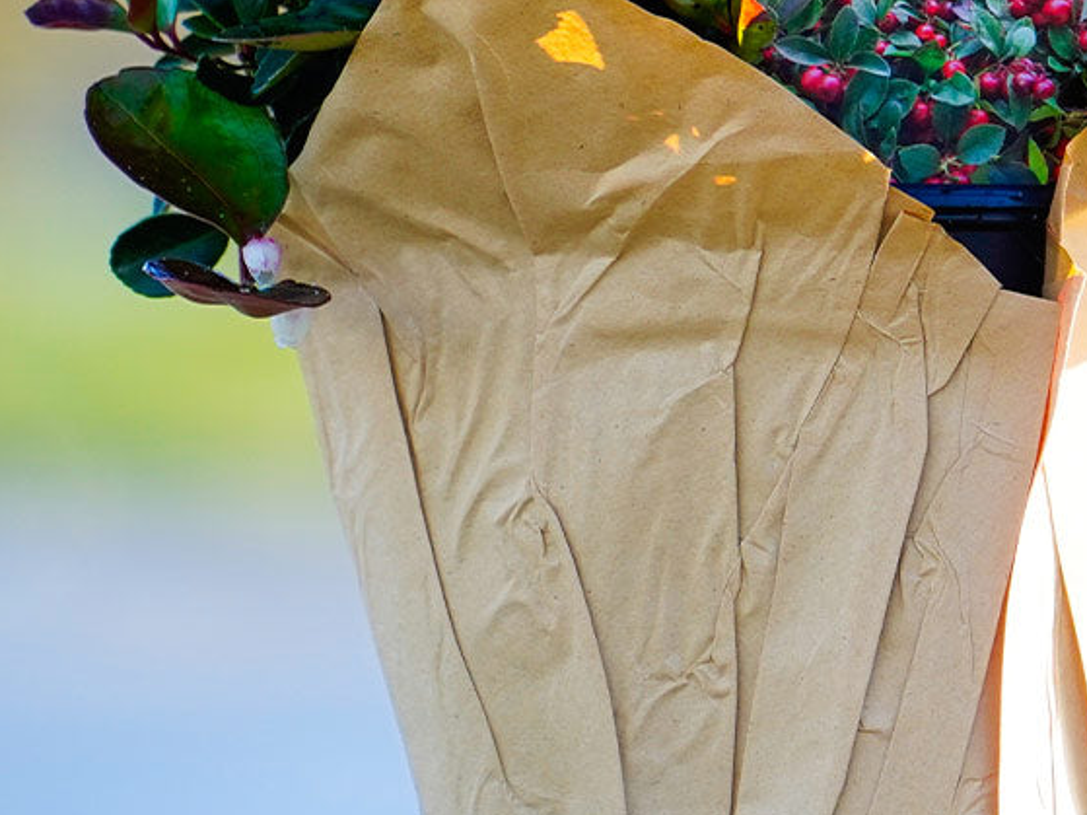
depth of the black plastic pot = 49.0 cm
camera-to-kraft paper wrapper distance = 48.2 cm
depth to the potted plant = 48.0 cm
the surface at (601, 72) camera distance = 46.6 cm
